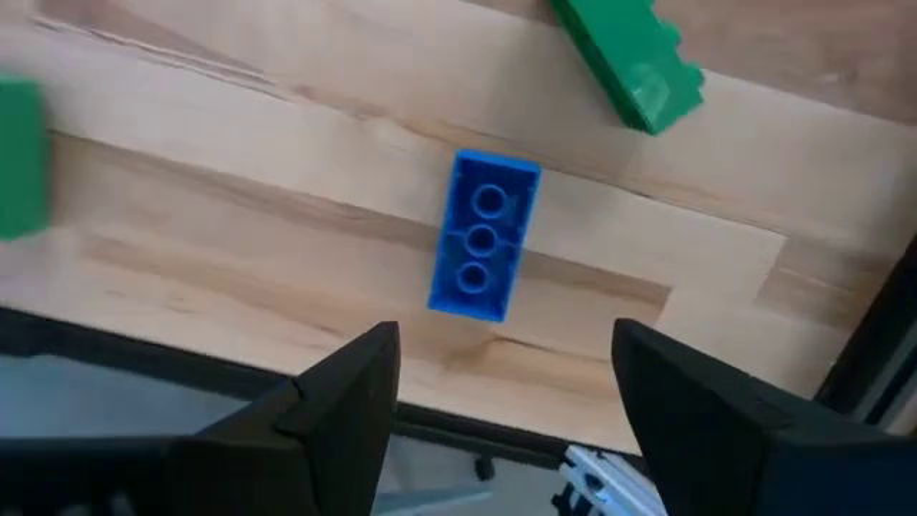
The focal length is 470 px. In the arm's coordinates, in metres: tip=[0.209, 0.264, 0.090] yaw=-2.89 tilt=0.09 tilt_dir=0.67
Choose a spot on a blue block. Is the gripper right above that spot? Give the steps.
Blue block: at (495, 179)
Where the gripper would land: (511, 229)
Offset right in the image: about -0.006 m
Offset up in the image: about 0.019 m
Image right, in the arm's axes = (cos(yaw), sin(yaw)) = (cos(-2.89), sin(-2.89)) = (-0.969, -0.249)
Image up, in the arm's axes = (-sin(yaw), cos(yaw)) = (0.249, -0.969)
Move = offset right * image right + offset up * image up = -0.006 * (-0.969, -0.249) + 0.019 * (0.249, -0.969) = (0.011, -0.017) m
Target = tip + move = (0.209, 0.264) + (0.011, -0.017) = (0.220, 0.247) m
Distance to move = sqrt(0.011^2 + (-0.017)^2) = 0.02025 m
Lined up (within 0.02 m)? 0.02025 >= 0.02, so no
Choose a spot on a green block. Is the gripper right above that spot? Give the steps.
Green block: at (625, 42)
Where the gripper would land: (511, 229)
Offset right in the image: about 0.035 m
Offset up in the image: about 0.066 m
Image right, in the arm's axes = (cos(yaw), sin(yaw)) = (cos(-2.89), sin(-2.89)) = (-0.969, -0.249)
Image up, in the arm's axes = (-sin(yaw), cos(yaw)) = (0.249, -0.969)
Move = offset right * image right + offset up * image up = 0.035 * (-0.969, -0.249) + 0.066 * (0.249, -0.969) = (-0.017, -0.073) m
Target = tip + move = (0.209, 0.264) + (-0.017, -0.073) = (0.192, 0.191) m
Distance to move = sqrt((-0.017)^2 + (-0.073)^2) = 0.075 m
Lined up (within 0.02 m)? 0.075 >= 0.02, so no
